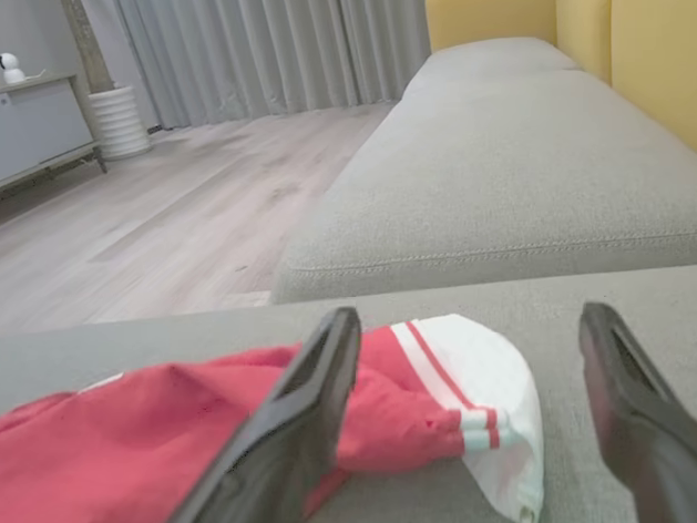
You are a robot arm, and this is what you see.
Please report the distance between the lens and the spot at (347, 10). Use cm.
About 349.6 centimetres.

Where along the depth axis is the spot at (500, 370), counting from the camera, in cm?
About 23.9 centimetres.

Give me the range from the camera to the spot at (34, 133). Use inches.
About 105.1 inches.

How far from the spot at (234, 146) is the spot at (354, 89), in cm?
About 102.9 centimetres.

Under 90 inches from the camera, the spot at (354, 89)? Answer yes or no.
No.

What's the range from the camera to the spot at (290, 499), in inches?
About 3.1 inches.

